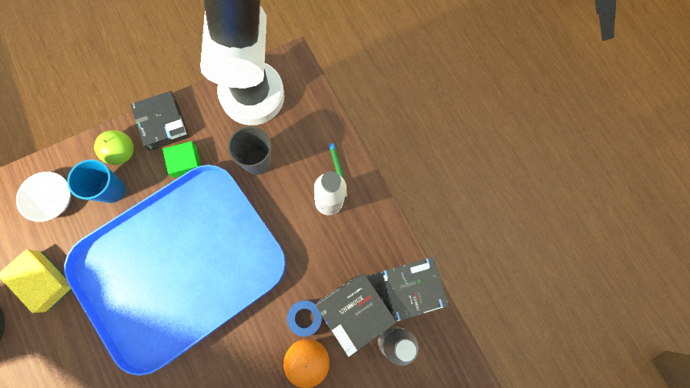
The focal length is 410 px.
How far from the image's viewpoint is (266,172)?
2.527ft

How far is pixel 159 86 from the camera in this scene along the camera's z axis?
1.518 m

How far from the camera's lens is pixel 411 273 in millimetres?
539

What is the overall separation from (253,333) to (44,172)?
457 mm

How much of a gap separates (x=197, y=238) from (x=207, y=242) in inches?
0.75

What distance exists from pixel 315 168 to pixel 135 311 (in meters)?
0.393

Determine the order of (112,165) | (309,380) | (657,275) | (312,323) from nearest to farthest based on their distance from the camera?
(309,380) → (312,323) → (112,165) → (657,275)

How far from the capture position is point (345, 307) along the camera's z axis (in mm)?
516

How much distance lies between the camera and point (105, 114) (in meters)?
1.482

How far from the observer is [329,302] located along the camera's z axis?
0.516 meters

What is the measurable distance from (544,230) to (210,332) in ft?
4.039

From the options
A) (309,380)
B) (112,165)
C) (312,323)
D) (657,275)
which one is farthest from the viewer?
(657,275)

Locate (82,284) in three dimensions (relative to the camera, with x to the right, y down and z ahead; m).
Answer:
(-0.446, 0.154, 0.704)

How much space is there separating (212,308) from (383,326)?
1.108 feet

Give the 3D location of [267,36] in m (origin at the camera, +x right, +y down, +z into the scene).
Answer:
(-0.297, -0.603, 1.590)

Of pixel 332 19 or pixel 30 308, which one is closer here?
pixel 30 308

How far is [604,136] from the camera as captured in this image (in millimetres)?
1576

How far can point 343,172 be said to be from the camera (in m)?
0.779

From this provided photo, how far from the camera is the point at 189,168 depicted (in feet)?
2.420

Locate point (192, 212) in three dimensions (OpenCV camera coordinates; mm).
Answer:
(-274, 32, 743)

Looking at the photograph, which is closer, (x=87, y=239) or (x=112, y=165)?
(x=87, y=239)

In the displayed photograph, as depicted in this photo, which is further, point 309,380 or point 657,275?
point 657,275

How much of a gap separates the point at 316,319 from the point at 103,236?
0.398 metres
